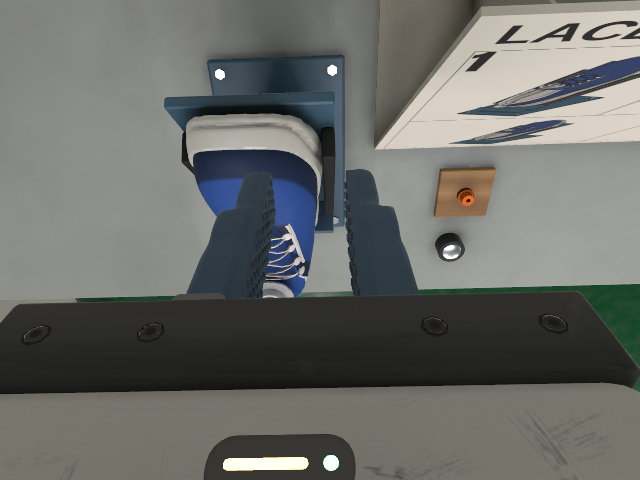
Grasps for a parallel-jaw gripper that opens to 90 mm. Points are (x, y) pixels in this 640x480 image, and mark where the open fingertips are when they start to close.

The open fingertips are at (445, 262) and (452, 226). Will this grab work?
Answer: Yes

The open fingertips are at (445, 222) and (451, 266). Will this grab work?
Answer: Yes

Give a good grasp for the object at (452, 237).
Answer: [[427, 253], [469, 236]]

